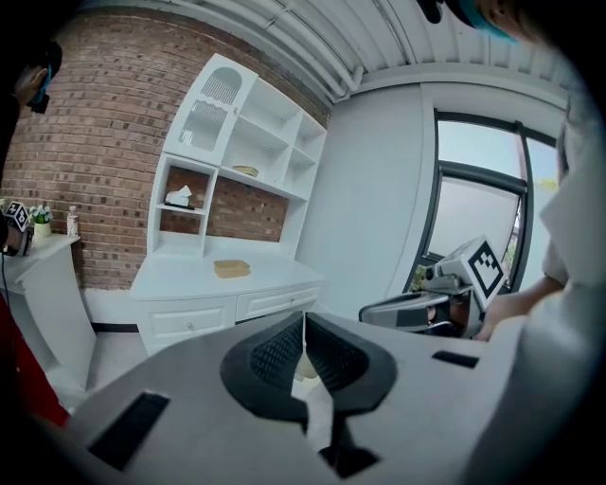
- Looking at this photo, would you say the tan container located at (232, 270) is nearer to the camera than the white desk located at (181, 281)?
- No.
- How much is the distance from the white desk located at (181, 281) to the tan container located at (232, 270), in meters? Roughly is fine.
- ~0.22 meters.
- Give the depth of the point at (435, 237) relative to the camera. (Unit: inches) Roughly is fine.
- ~37 inches.
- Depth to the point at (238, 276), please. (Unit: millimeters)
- ~645 millimeters.
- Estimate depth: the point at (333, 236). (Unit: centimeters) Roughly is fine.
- ~134 centimeters.
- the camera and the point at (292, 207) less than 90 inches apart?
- Yes.
